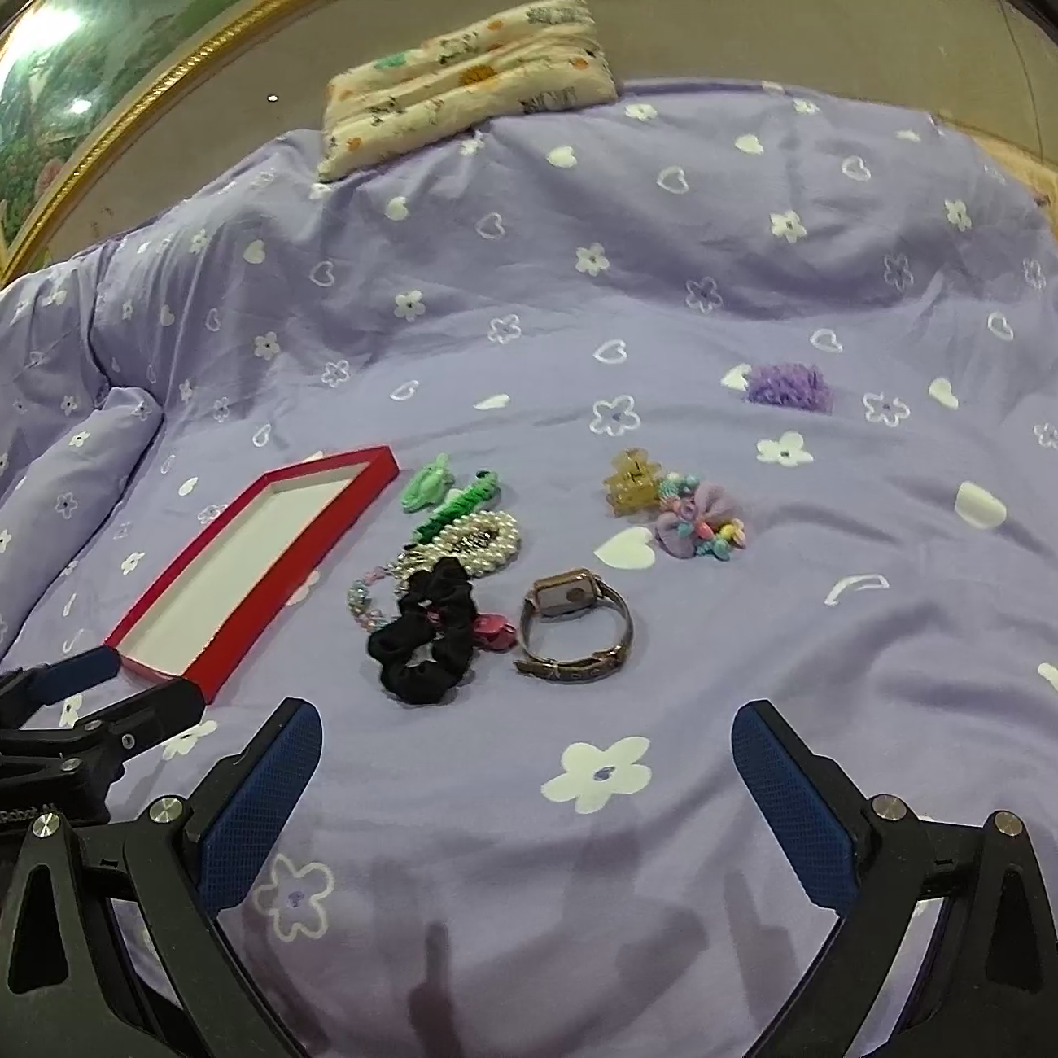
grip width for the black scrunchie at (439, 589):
71 mm
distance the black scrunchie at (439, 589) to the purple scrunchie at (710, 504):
163 mm
